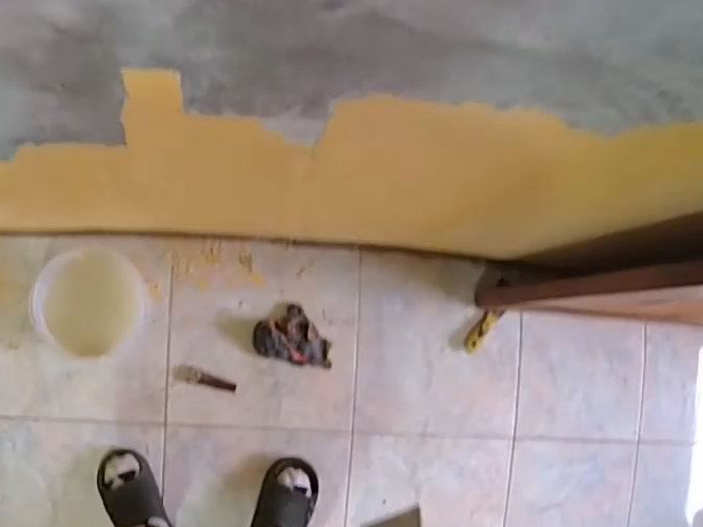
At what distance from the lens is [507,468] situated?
1.472m

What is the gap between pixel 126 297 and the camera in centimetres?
113.6

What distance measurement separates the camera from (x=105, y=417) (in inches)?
48.70

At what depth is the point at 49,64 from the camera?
1.534 ft

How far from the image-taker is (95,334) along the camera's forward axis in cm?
111.1

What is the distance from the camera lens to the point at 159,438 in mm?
1262

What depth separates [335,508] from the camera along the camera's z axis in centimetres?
133.2

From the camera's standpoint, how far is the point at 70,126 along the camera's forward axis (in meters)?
0.616

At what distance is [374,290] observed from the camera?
4.671 ft
